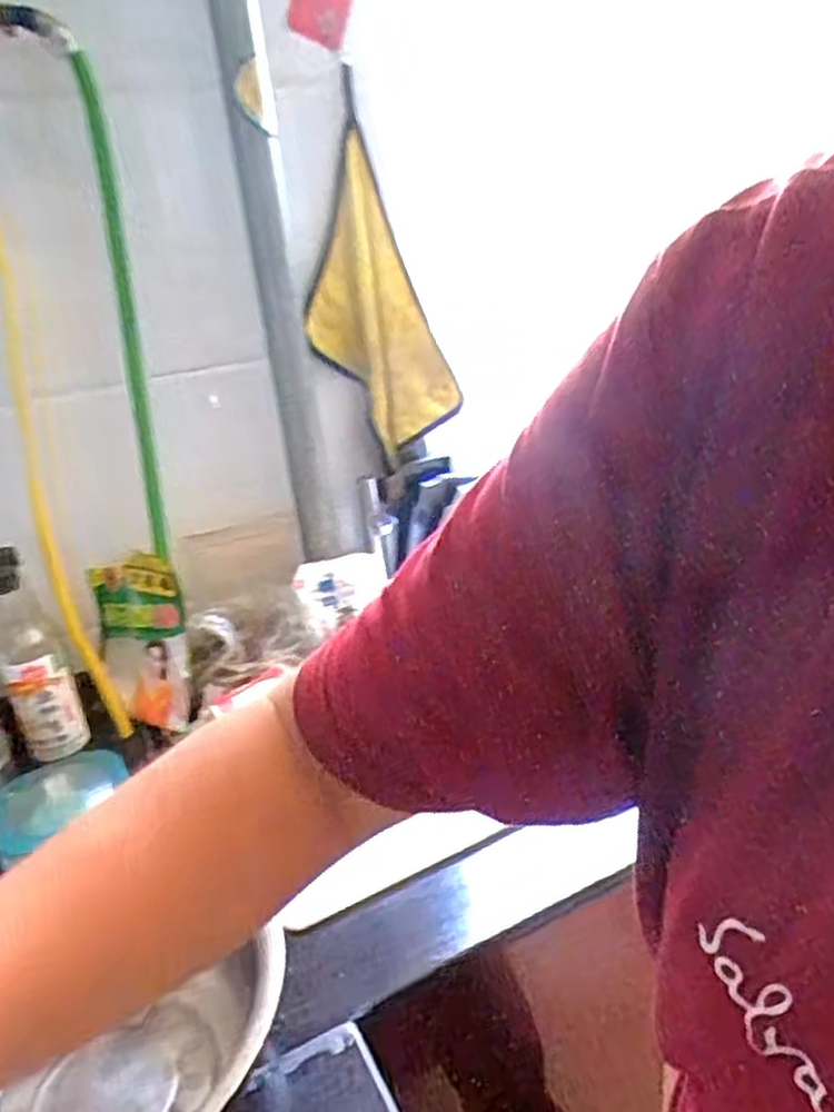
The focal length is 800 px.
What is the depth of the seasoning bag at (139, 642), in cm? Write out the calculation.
Edge pixels: (133, 554), (165, 731)
Actual size ≈ 21.7 cm
Size in the image = √((165 − 133)² + (731 − 554)²) = 180 px
Distance = focal length × actual size ÷ size in the image = 800 × 21.7 ÷ 180 = 96.4 cm
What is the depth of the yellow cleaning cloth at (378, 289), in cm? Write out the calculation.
Edge pixels: (342, 65), (459, 410)
Actual size ≈ 44.6 cm
Size in the image = √((459 − 342)² + (410 − 65)²) = 364 px
Distance = focal length × actual size ÷ size in the image = 800 × 44.6 ÷ 364 = 98.0 cm
